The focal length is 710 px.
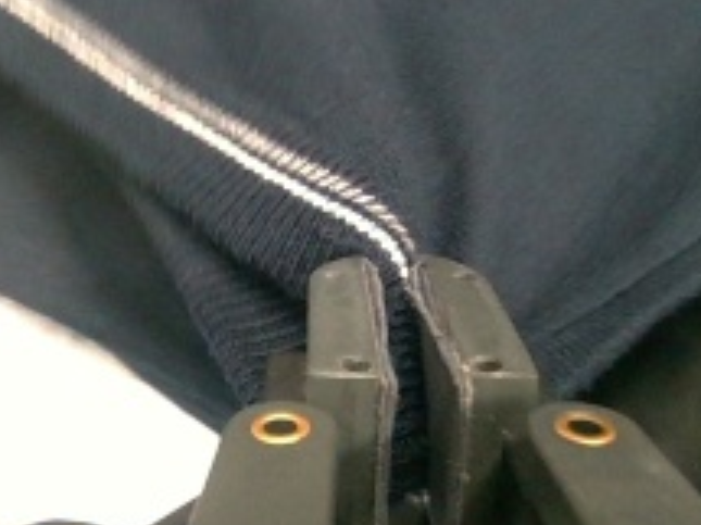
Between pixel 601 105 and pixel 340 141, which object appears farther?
pixel 601 105

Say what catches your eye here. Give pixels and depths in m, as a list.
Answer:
- shirt (445, 47): 0.163 m

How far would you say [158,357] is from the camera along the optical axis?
0.504ft

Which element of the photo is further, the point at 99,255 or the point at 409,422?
the point at 99,255

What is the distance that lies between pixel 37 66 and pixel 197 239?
0.044 metres

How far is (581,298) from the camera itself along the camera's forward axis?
0.152m

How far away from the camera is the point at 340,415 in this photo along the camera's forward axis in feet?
0.262

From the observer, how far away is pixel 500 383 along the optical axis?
8.0 cm

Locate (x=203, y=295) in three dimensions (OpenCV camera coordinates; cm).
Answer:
(-2.6, 0.6, 12.4)

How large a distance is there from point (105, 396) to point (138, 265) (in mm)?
31

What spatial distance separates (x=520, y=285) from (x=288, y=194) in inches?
2.17

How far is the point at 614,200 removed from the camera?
0.167 m

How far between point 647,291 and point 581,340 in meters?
0.021

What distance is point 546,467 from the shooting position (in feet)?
0.220

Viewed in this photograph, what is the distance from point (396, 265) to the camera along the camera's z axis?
0.381ft

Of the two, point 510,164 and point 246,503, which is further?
point 510,164

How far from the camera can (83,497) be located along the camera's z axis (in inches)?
5.86

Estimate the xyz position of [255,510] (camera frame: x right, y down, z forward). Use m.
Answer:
(-0.008, 0.021, 0.059)
